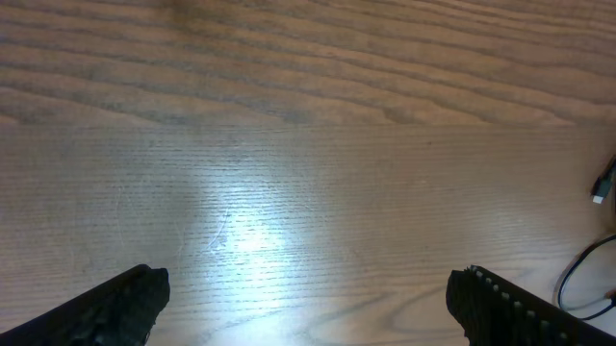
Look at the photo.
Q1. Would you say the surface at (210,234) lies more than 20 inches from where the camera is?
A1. no

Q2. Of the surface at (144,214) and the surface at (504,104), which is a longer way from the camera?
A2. surface at (504,104)

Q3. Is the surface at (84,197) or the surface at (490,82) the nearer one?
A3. surface at (84,197)

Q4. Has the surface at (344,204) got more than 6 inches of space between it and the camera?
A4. yes

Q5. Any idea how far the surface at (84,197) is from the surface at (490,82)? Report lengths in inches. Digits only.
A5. 12.7

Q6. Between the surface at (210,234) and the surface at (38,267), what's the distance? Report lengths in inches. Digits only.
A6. 4.7

